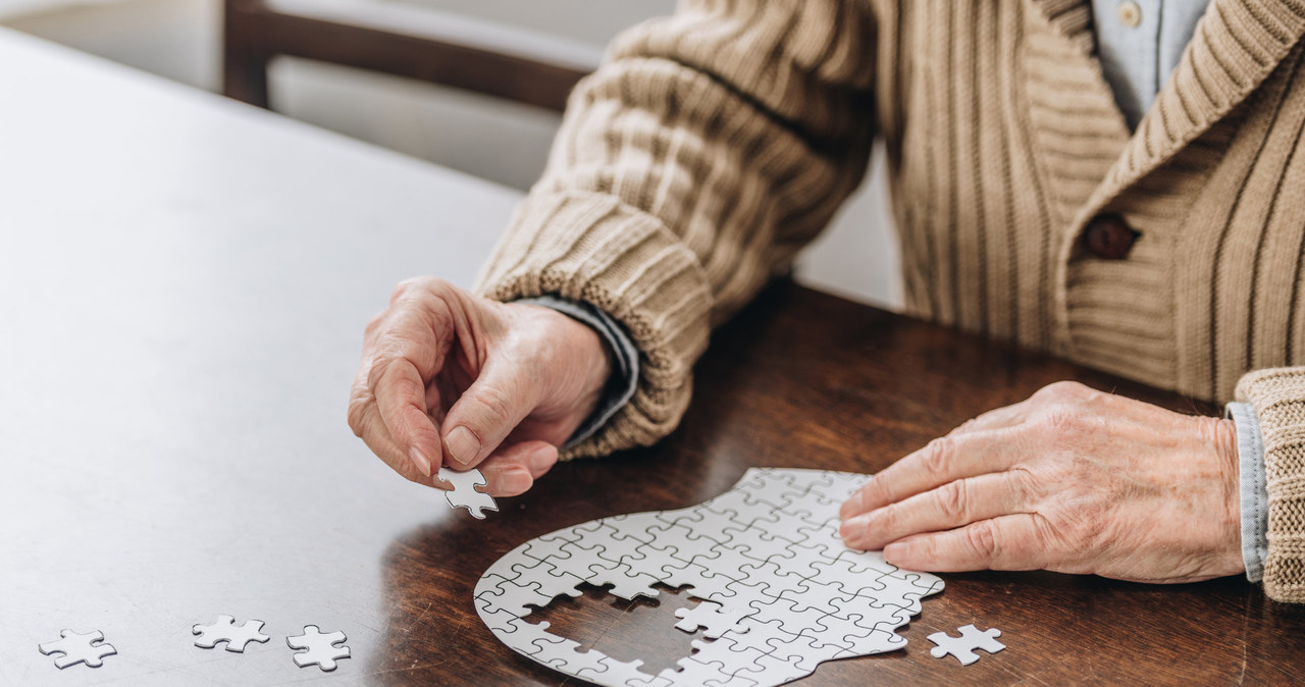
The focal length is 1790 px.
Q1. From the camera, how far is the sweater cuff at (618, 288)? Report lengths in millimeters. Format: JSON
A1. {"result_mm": 826}

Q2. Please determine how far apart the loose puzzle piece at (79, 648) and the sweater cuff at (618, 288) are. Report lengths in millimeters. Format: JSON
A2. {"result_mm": 288}

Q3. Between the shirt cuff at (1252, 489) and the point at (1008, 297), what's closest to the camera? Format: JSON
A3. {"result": "shirt cuff at (1252, 489)"}

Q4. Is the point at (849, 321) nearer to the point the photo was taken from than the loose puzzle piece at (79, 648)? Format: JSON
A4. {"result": false}

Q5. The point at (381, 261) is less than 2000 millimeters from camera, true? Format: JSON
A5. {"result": true}

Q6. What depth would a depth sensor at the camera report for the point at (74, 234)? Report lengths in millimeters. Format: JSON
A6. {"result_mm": 1026}

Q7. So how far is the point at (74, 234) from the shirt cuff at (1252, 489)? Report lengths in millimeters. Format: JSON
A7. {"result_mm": 661}

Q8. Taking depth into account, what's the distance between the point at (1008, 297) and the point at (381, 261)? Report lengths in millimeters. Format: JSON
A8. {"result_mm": 354}

